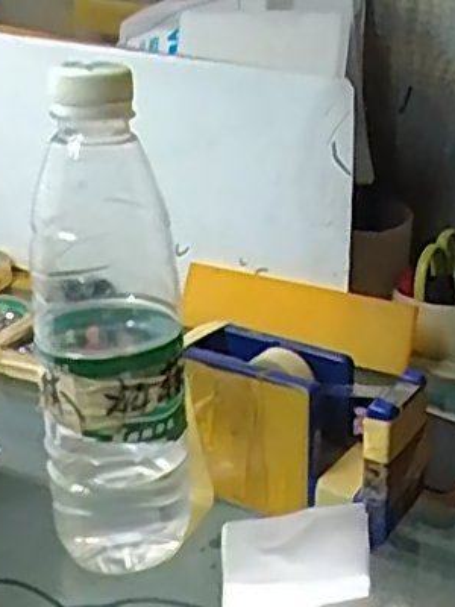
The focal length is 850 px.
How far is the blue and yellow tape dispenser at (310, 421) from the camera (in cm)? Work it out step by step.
Opposite edges: (190, 404), (427, 464)
Real size ≈ 12.5 cm
Size in the image = √((427 − 190)² + (464 − 404)²) = 244 px
Depth = focal length × real size / size in the image = 850 × 12.5 / 244 = 43.5 cm
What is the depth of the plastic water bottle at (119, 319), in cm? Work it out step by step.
Opposite edges: (87, 61), (126, 575)
Real size ≈ 23.4 cm
Size in the image = √((126 − 87)² + (575 − 61)²) = 515 px
Depth = focal length × real size / size in the image = 850 × 23.4 / 515 = 38.6 cm
